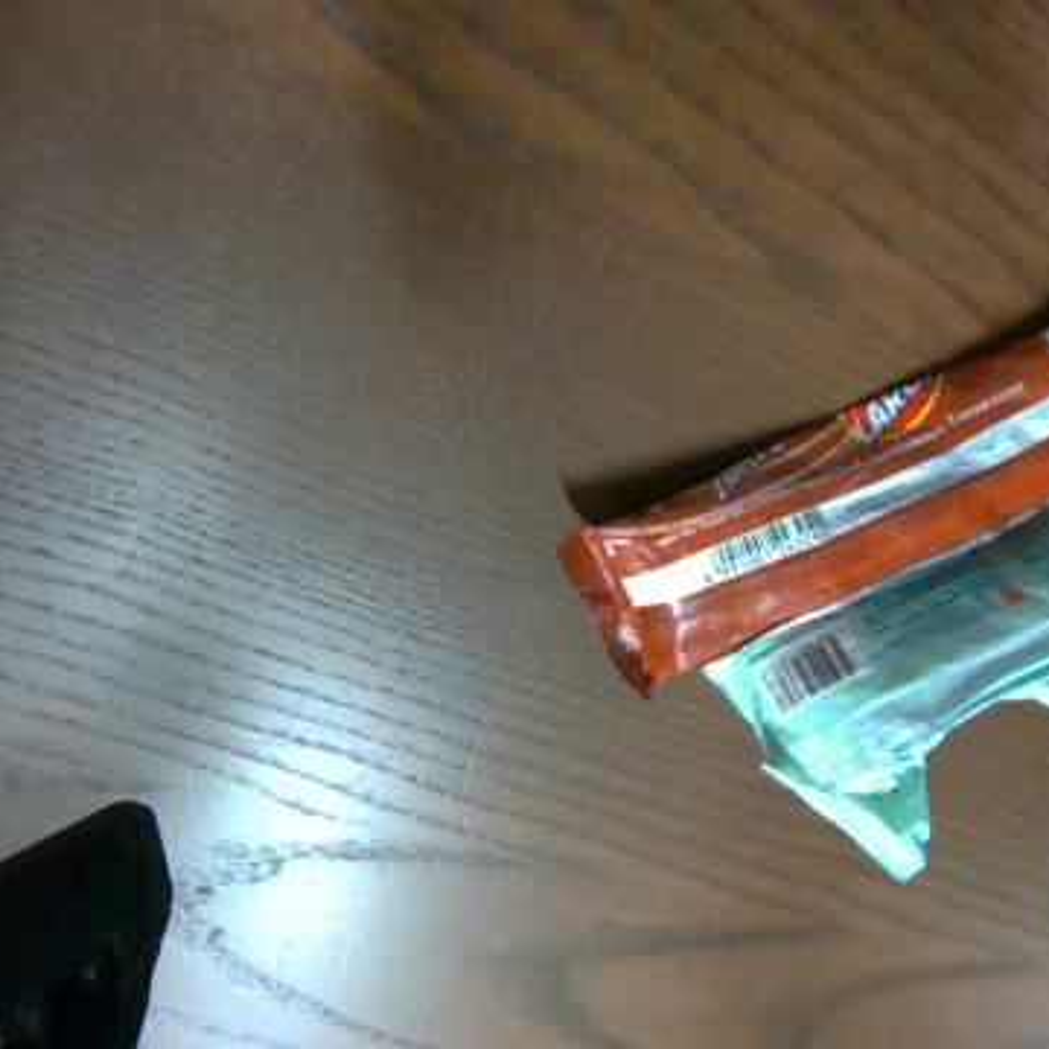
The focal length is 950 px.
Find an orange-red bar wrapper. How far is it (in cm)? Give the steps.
Location: (983, 438)
Edge pixels: (852, 409), (922, 560)
Apparent span = √((922 − 852)² + (560 − 409)²) = 166 px
Real span ≈ 4.4 cm
Distance from the camera = focal length × real span ÷ apparent span = 950 × 4.4 ÷ 166 = 25.2 cm
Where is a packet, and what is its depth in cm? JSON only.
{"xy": [995, 627], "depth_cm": 24.6}
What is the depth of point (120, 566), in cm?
23.0
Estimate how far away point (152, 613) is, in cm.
23.5
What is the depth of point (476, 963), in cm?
29.0
